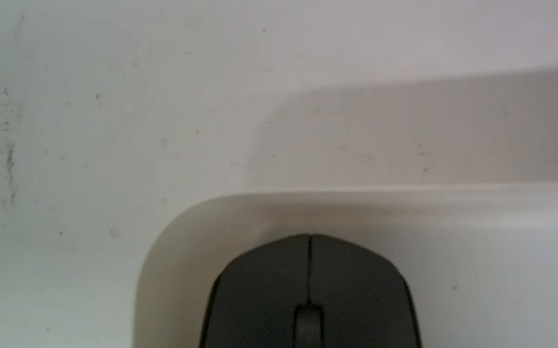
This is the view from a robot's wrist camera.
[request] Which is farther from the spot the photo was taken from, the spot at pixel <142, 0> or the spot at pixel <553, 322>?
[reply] The spot at pixel <142, 0>.
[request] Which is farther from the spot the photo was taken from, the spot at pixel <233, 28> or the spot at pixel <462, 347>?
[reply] The spot at pixel <233, 28>.
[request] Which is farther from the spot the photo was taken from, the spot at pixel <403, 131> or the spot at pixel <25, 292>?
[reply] The spot at pixel <25, 292>.
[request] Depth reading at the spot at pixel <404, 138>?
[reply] Roughly 0.106 metres.
